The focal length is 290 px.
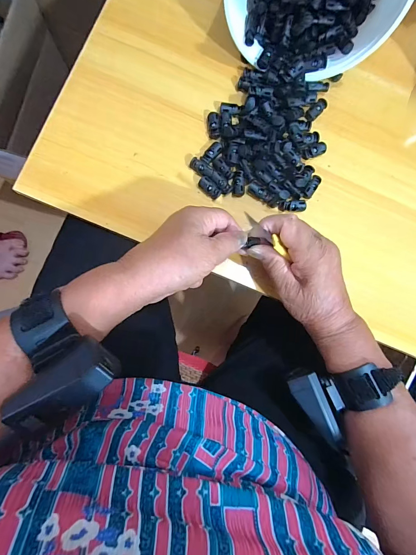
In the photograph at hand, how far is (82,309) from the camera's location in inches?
8.37

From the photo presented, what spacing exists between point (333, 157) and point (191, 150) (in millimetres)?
168

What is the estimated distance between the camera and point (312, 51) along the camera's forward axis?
334 millimetres

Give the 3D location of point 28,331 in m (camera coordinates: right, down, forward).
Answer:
(-0.122, 0.037, 0.201)

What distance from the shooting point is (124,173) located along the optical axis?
333 mm

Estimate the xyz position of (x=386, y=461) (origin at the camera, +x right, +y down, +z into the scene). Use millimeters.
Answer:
(152, 156, 250)

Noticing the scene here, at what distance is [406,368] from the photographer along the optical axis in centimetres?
48.9

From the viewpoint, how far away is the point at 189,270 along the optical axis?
0.236 m

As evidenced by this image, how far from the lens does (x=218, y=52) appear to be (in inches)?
13.86

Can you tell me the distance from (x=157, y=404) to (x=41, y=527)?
0.124 m

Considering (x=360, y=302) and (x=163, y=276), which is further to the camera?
(x=360, y=302)

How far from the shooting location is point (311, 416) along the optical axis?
11.21 inches

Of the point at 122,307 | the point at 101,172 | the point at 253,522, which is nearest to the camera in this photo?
the point at 253,522

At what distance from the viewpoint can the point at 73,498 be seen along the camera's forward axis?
161 millimetres

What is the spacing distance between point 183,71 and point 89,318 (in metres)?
0.308

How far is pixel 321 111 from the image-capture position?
0.348 metres

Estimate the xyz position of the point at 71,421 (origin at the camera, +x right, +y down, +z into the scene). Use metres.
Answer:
(-0.113, 0.120, 0.245)

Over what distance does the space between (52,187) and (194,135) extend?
16.8 centimetres

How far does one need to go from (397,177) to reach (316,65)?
0.542ft

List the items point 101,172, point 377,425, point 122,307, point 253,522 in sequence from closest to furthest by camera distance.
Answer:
1. point 253,522
2. point 122,307
3. point 377,425
4. point 101,172

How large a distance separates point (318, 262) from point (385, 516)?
0.718ft

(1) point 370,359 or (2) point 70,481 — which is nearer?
(2) point 70,481
